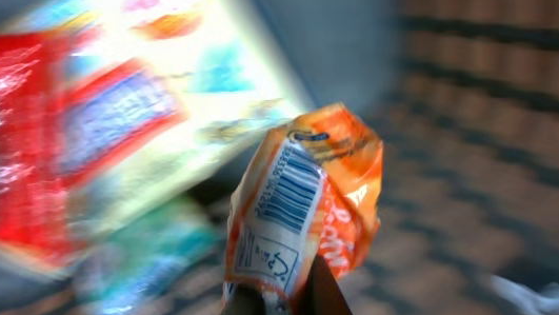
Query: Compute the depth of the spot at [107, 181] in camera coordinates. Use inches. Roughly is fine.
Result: I'd say 7 inches.
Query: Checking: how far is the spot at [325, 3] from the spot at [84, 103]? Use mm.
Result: Just about 149 millimetres.
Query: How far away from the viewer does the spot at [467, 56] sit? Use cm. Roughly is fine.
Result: 19 centimetres from the camera.
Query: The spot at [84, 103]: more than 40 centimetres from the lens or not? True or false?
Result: False
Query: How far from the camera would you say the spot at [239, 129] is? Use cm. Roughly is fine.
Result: Depth: 20 centimetres.
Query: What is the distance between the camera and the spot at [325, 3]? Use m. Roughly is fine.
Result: I'd estimate 0.21 metres.
